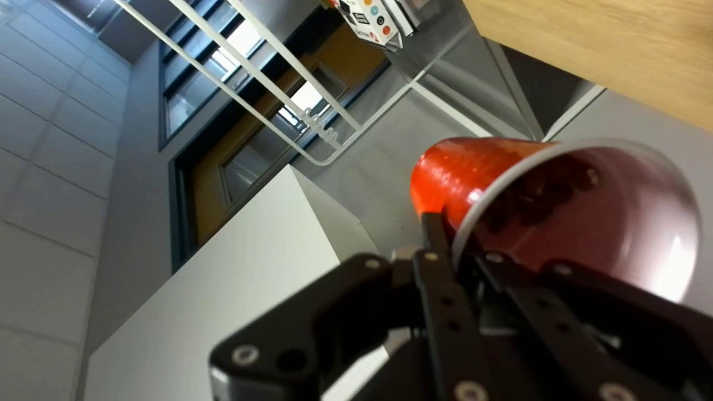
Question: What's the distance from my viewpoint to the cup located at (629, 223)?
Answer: Approx. 169mm

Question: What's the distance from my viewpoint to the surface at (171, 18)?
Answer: Approx. 2986mm

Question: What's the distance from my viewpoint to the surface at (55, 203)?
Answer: Approx. 1707mm

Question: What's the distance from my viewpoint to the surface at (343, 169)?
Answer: Approx. 1225mm

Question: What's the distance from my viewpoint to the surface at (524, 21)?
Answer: Approx. 454mm

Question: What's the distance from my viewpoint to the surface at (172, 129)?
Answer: Approx. 2058mm

